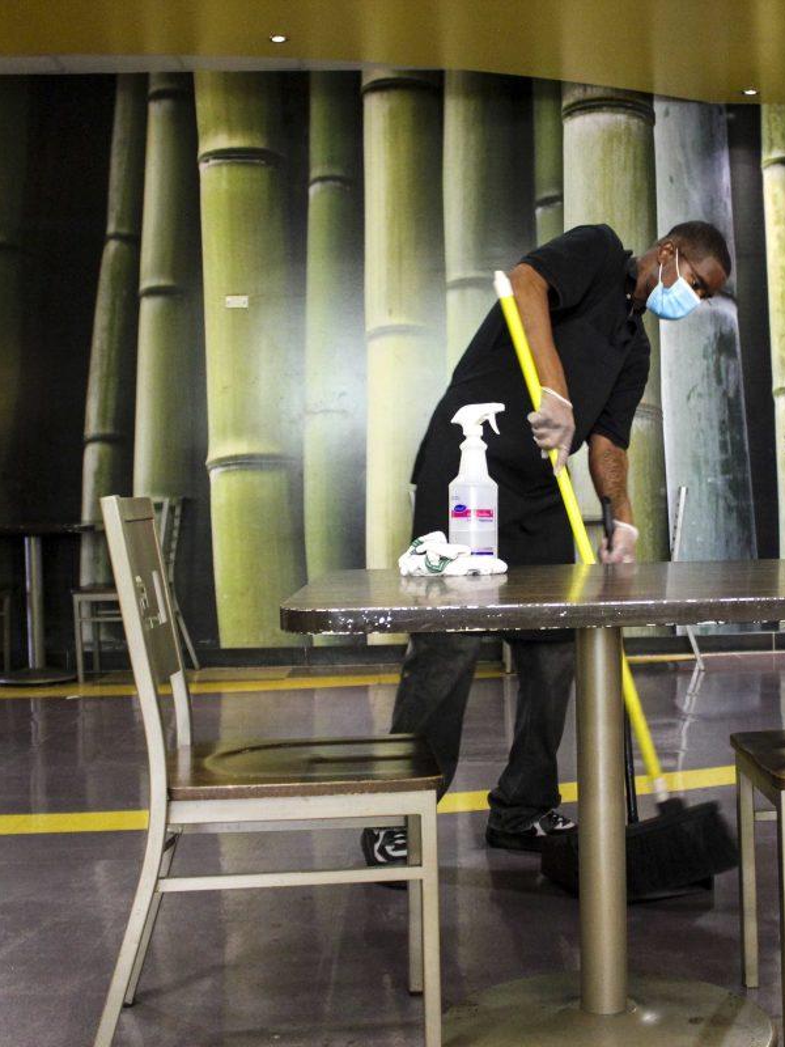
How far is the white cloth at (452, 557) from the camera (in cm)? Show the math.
Edges: (397, 565), (507, 566)
Actual span ~ 16.7 cm
Apparent span = sqrt((507 - 397)**2 + (566 - 565)**2) = 110 px
Focal length ~ 1240 px
Depth = focal length * actual span / apparent span = 1240 * 16.7 / 110 = 188.3 cm
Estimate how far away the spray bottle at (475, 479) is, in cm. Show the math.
Edges: (478, 403), (473, 556)
Actual span ~ 24.3 cm
Apparent span = sqrt((478 - 473)**2 + (556 - 403)**2) = 153 px
Depth = focal length * actual span / apparent span = 1240 * 24.3 / 153 = 196.9 cm
